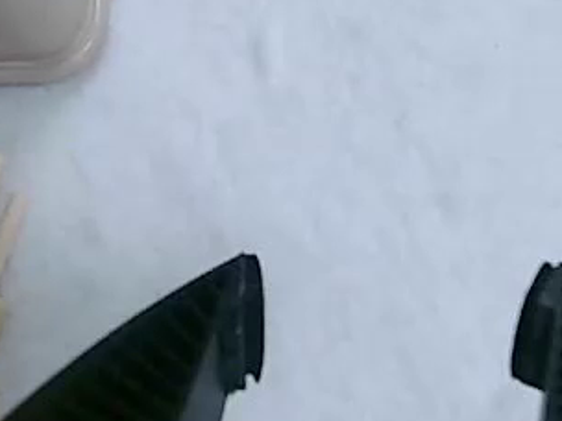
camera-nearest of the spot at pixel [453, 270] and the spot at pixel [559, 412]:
the spot at pixel [559, 412]
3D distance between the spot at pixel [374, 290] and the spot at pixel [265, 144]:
50 millimetres
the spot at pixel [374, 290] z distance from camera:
220 millimetres
